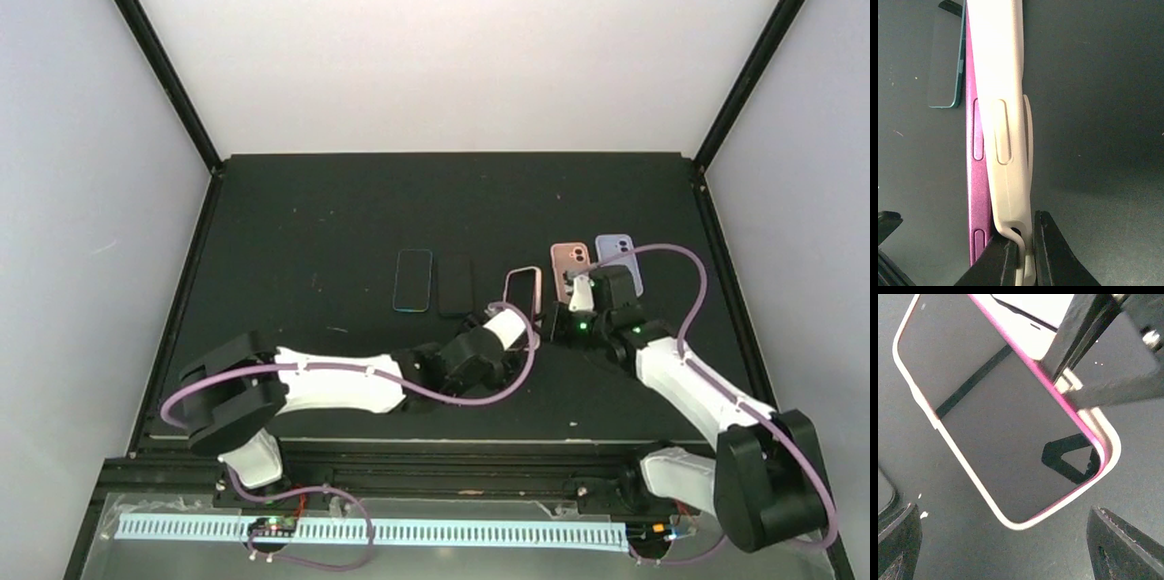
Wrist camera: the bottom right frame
Question: Compute the distance along the gripper's forward axis from the finger tips to the case at pixel x=1014, y=519.
Answer: About 0.031 m.

Question: How far should the hand move laterally to line up with the case at pixel x=1014, y=519?
Answer: Right: 0.006 m.

